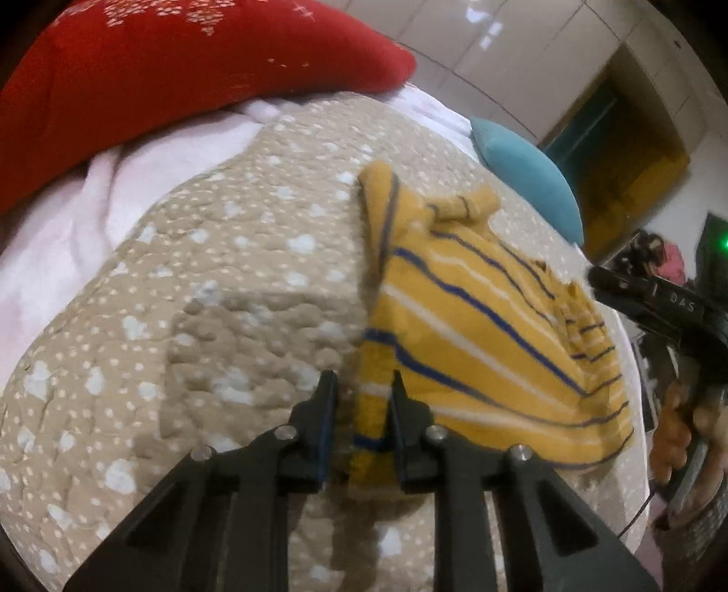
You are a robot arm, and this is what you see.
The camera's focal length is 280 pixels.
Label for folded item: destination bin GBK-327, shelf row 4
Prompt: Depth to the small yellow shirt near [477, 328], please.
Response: Approximately 6 inches.

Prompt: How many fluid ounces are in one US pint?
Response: 16 fluid ounces

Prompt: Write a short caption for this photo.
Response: A gripper reaches toward a yellow striped piece of clothing, with a handheld device visible at the right.

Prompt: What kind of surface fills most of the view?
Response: It is a beige quilted cover with pale spots, which looks like it is on a bed.

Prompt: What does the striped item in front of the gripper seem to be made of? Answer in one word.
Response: Fabric

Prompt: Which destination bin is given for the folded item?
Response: The destination bin is GBK-327.

